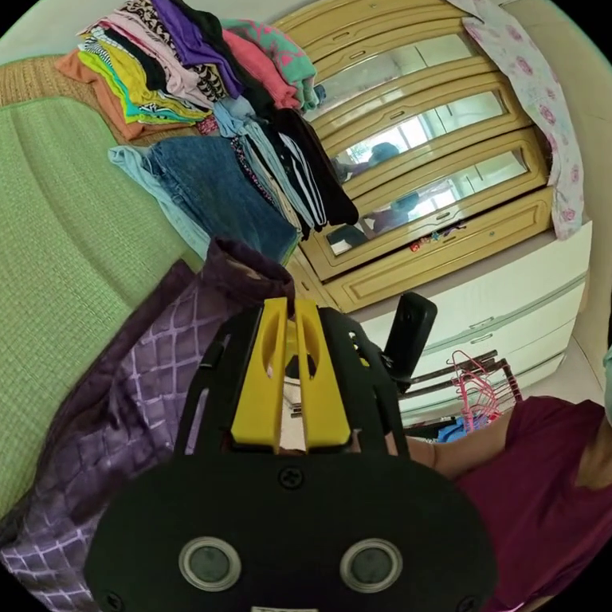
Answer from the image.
Relative to point x=129, y=296, point x=437, y=233 is further back by 49.6 inches.
The scene depth at point x=316, y=156 is 34.0 inches.
Seen from the camera, point x=149, y=215 lies at a depth of 19.0 inches.
